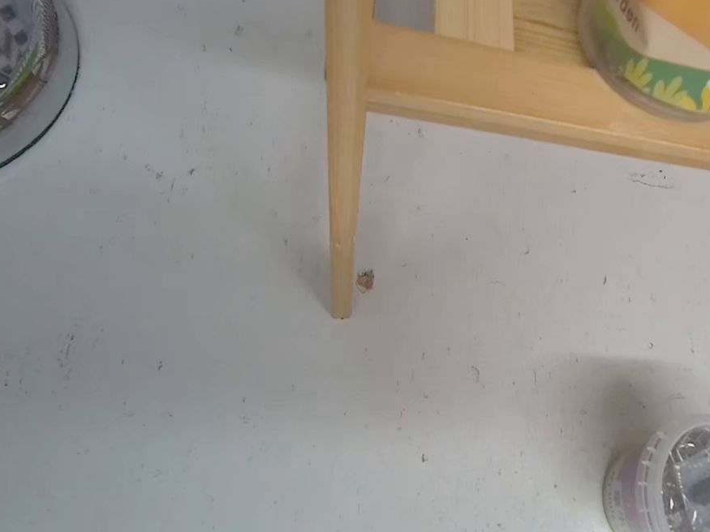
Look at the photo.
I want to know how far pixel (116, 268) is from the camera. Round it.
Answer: 31 cm
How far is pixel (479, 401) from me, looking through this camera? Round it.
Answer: 29 cm
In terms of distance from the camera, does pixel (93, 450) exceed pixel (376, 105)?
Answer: yes
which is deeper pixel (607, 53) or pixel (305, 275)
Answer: pixel (305, 275)
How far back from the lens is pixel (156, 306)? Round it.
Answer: 30 cm
